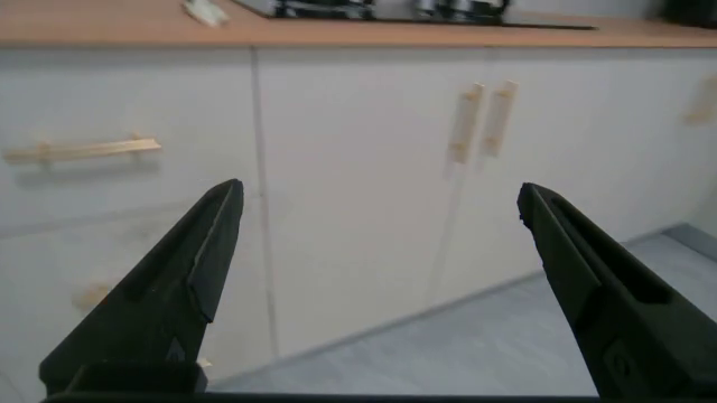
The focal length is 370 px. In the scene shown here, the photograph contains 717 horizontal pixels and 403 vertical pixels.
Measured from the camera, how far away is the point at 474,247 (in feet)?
3.077

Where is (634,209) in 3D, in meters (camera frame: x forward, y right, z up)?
(1.238, 0.951, -0.032)

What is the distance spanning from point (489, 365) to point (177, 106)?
917 millimetres

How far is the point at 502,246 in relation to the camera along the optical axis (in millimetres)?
988

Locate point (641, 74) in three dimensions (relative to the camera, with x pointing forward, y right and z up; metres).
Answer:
(0.868, 0.683, 0.302)

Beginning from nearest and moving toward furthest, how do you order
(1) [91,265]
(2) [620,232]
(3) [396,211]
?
(1) [91,265]
(3) [396,211]
(2) [620,232]

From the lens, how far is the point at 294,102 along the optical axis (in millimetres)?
530

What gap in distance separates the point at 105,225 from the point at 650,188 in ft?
4.931

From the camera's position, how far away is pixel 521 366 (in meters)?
0.942

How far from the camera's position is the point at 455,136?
709 mm

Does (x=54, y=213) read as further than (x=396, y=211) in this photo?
No

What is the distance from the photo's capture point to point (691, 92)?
100.8cm

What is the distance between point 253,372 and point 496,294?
73.3 centimetres

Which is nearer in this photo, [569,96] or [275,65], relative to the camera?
[275,65]

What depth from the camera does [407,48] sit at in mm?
560

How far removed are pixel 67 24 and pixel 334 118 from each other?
33.5 centimetres

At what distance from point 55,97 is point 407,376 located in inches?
34.27

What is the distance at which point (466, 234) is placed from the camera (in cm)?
89.8

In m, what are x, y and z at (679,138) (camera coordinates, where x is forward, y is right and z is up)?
(1.115, 0.995, 0.192)

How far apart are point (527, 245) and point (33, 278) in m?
1.078

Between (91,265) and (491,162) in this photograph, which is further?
(491,162)

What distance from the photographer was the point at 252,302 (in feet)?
2.277

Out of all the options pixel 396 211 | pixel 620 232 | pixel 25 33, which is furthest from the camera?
pixel 620 232
